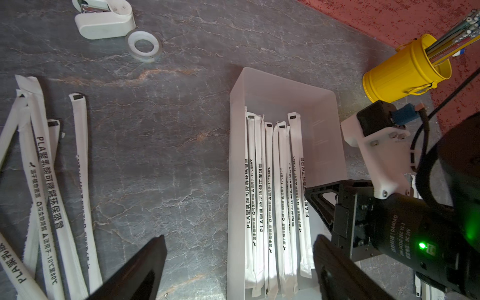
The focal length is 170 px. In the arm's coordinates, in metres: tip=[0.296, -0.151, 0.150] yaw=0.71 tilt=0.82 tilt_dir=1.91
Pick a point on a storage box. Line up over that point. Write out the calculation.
Storage box: pixel (274, 96)
Where the gripper would land: (199, 219)
Error right in the picture ≈ 0.116 m
Error up in the picture ≈ 0.187 m
Picture right, in the arm's axes = (cos(yaw), sin(yaw)) = (cos(0.71), sin(0.71)) = (0.758, 0.652)
Picture up, in the arm's axes = (-sin(yaw), cos(yaw)) = (-0.652, 0.758)
Move = error right × picture right + error up × picture up = 0.116 × (0.758, 0.652) + 0.187 × (-0.652, 0.758) = (-0.034, 0.217) m
New position = tip + move = (0.296, -0.151) + (-0.034, 0.217) = (0.262, 0.066) m
Length of the move = √((-0.034)² + 0.217²) = 0.220 m
Lined up to begin with (within 0.02 m)? 0.220 ≥ 0.02, so no
